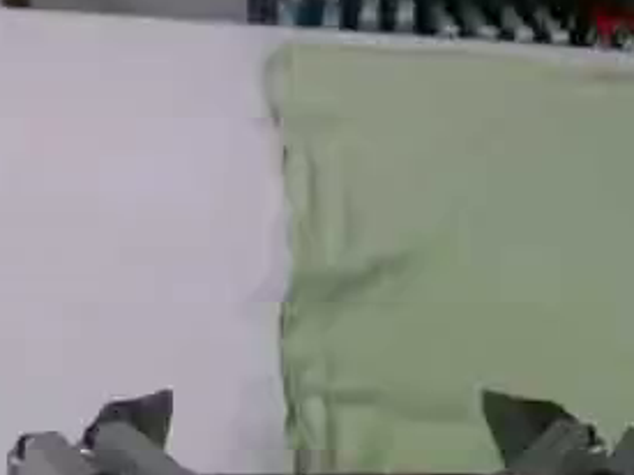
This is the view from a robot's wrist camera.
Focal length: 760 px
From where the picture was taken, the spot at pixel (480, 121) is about 53.6 centimeters away.
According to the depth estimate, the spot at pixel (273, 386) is 29.9 centimeters from the camera.
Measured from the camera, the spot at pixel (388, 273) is 36.6 centimeters away.
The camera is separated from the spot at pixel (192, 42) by 61.7 centimeters.
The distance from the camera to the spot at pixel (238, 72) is 57.3 centimeters.
